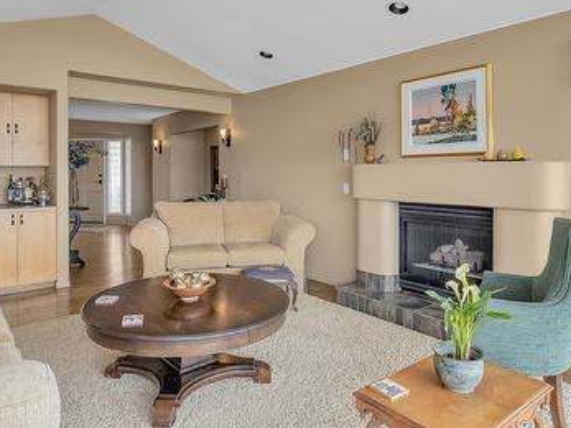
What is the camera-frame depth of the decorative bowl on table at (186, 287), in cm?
256.4
